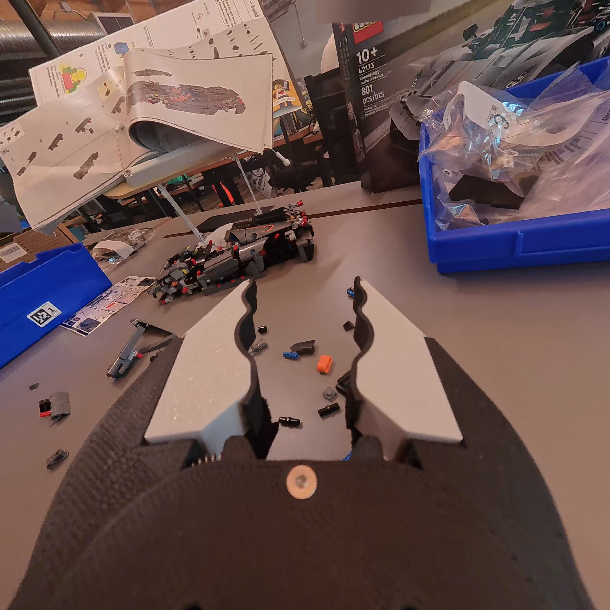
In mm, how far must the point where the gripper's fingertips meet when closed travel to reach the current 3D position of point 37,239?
1126

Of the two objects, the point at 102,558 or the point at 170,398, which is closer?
the point at 102,558

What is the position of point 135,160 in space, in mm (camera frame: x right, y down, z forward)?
(-270, -230, 408)

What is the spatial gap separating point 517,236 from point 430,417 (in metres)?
0.203

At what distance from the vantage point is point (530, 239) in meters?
0.197

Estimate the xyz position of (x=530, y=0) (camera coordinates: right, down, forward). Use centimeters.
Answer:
(25.8, -34.8, 29.3)

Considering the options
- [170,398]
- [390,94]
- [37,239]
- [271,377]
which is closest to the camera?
[170,398]

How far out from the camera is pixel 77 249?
54.0 cm

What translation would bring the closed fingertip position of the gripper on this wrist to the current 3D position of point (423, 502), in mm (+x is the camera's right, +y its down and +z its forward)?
(21, 51, -106)

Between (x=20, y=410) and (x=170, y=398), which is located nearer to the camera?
(x=170, y=398)

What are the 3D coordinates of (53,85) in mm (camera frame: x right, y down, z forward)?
(-454, -396, 462)

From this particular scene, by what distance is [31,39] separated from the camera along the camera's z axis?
3.333 metres

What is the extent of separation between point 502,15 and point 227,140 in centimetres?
37.1

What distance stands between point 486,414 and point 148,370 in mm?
95

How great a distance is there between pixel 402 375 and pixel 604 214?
0.220 metres

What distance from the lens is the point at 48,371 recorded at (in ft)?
1.225

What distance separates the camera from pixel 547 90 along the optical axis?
262mm

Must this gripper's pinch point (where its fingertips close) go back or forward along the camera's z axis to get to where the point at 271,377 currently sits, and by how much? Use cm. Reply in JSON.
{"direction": "forward", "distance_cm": 7.9}

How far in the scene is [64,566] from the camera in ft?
0.138

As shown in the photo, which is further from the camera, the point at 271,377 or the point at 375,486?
the point at 271,377

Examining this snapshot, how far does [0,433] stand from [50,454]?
121mm

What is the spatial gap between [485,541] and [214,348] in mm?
78

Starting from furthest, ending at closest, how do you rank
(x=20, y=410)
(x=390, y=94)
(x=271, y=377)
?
(x=390, y=94), (x=20, y=410), (x=271, y=377)

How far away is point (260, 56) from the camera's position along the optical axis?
1.423ft

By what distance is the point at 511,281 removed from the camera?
22.7 cm

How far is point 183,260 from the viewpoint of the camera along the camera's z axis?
17.50 inches

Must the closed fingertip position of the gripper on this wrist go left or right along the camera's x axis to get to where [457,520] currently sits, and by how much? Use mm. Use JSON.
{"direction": "right", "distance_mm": 26}
